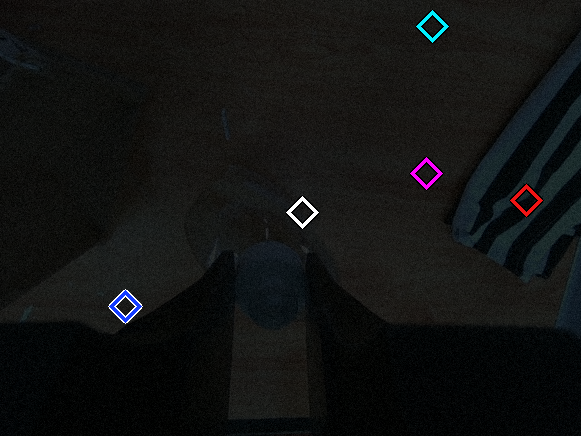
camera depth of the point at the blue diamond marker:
32 centimetres
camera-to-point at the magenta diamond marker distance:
33 centimetres
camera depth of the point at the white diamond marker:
32 centimetres
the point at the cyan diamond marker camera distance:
30 centimetres
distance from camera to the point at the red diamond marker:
33 centimetres
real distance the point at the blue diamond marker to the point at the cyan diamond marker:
37 centimetres
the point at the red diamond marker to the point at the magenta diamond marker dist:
10 centimetres
